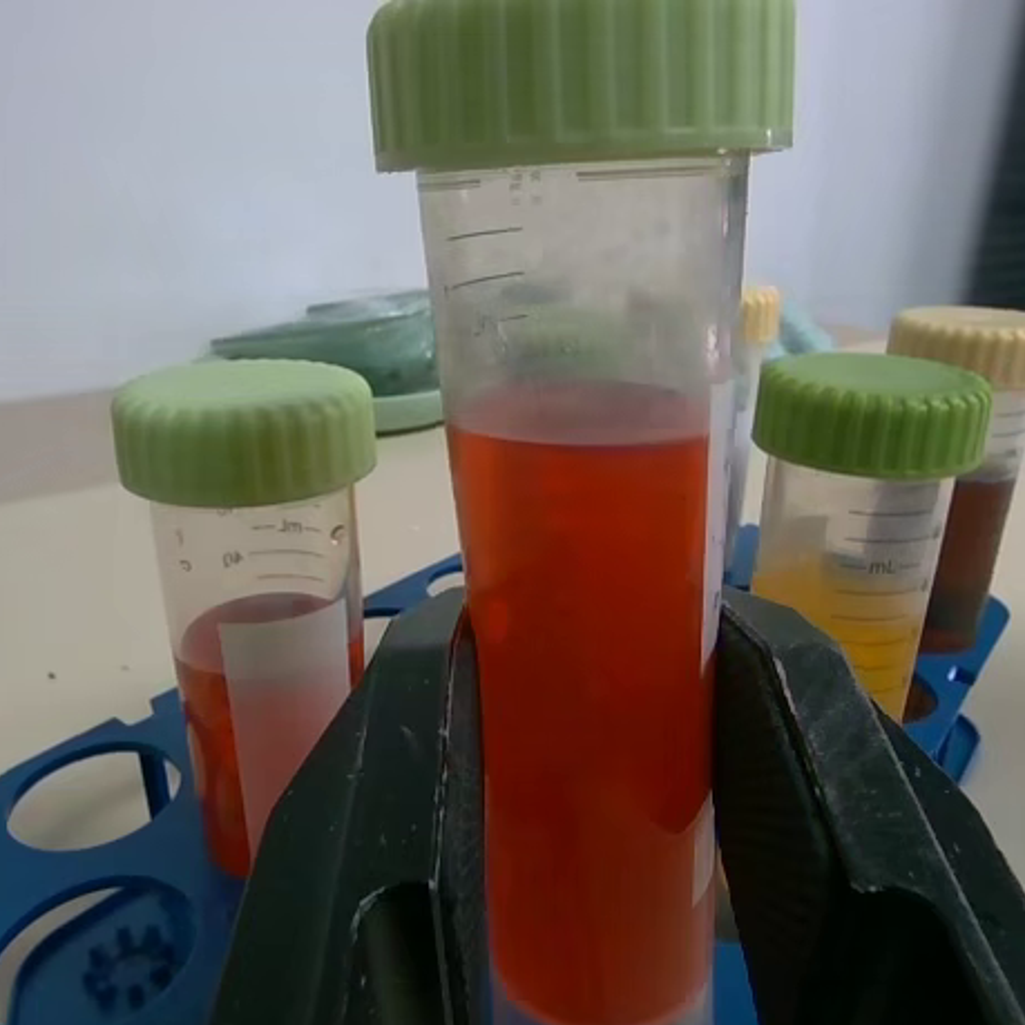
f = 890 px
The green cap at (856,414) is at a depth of 12.4 centimeters.
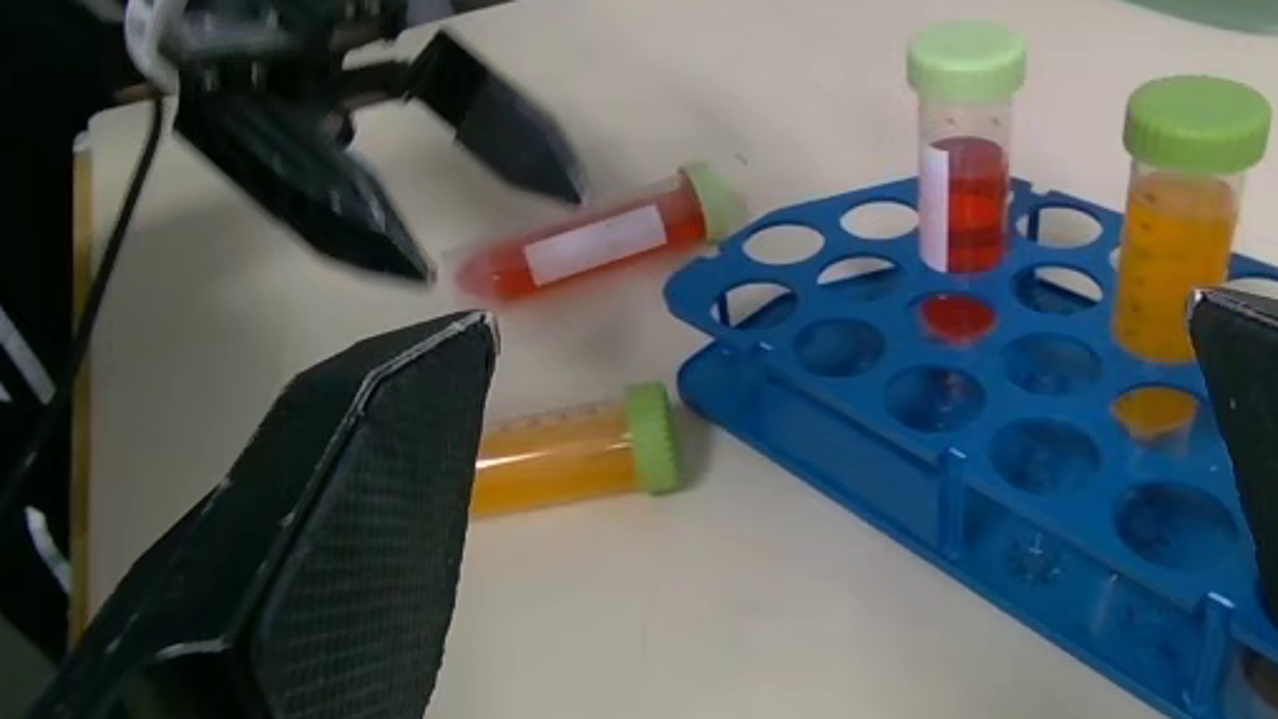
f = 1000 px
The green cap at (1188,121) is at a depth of 23.9 centimeters.
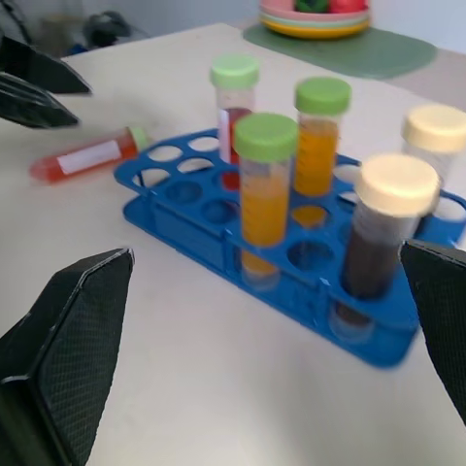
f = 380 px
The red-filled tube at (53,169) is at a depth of 35.1 centimeters.
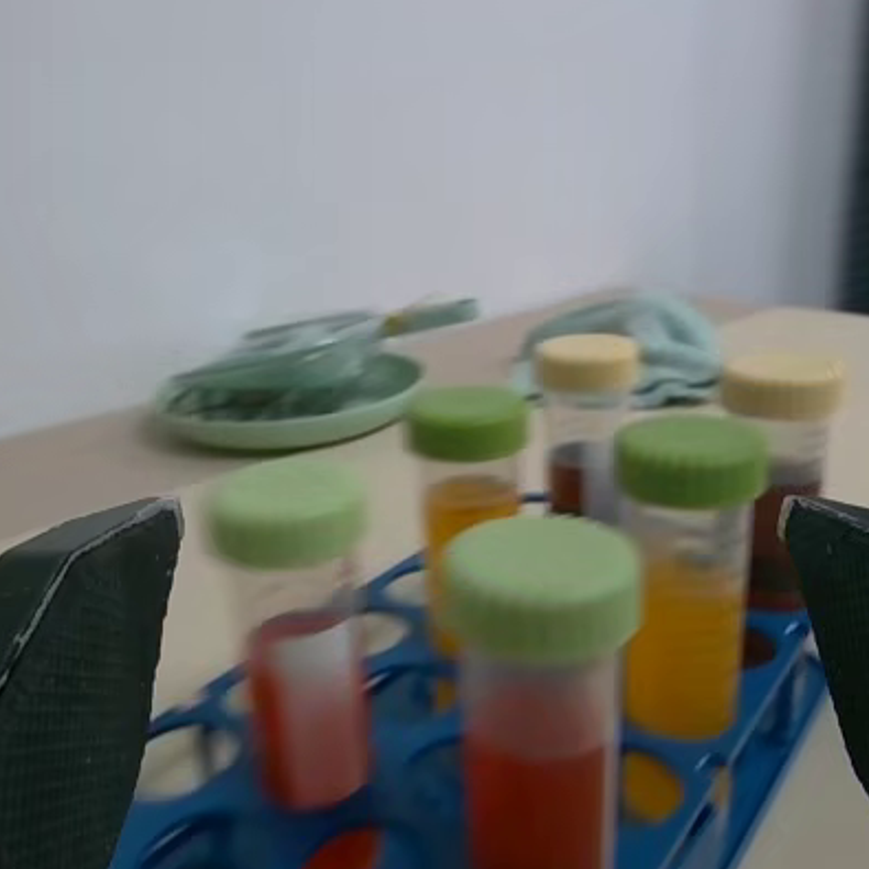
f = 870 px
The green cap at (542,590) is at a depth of 13.9 centimeters.
